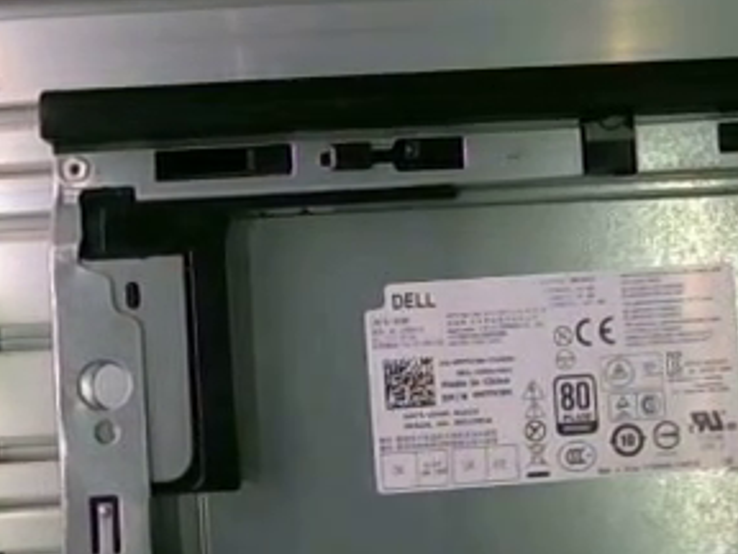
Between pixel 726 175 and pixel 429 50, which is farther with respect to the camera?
pixel 429 50

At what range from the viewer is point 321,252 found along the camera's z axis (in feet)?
0.682

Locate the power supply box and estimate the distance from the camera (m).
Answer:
[524,378], 0.213 m

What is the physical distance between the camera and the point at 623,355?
0.215 m

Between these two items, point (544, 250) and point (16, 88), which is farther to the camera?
point (16, 88)

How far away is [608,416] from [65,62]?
238 millimetres

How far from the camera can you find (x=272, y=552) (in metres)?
0.206

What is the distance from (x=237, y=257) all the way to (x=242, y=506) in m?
0.050

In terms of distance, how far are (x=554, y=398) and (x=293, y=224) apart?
64mm

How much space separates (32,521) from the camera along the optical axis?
1.158ft

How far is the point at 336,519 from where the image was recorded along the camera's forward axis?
208 millimetres

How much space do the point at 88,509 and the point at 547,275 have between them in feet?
0.337

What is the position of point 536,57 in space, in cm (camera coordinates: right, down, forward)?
(6.1, -8.0, 37.8)

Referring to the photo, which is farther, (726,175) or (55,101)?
(726,175)

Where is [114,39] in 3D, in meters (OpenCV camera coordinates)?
(-0.092, -0.086, 0.360)

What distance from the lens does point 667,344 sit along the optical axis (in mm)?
217

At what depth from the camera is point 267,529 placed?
20.6 cm

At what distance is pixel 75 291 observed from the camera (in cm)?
18.9
